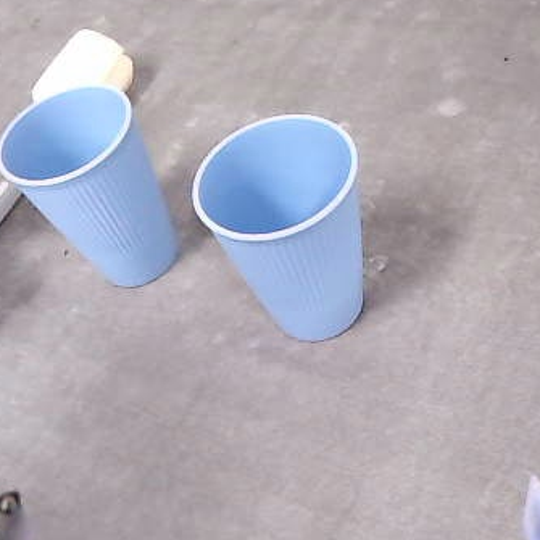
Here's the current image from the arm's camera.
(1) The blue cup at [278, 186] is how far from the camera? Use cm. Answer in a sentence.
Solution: The distance between the lens and the blue cup at [278, 186] is 40.0 centimeters.
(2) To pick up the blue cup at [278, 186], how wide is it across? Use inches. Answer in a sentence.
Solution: Measured across, the blue cup at [278, 186] comes to 2.9 inches.
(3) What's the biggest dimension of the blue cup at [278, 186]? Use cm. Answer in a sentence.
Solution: In the real world, the longest dimension of the blue cup at [278, 186] is about 11.4 centimeters.
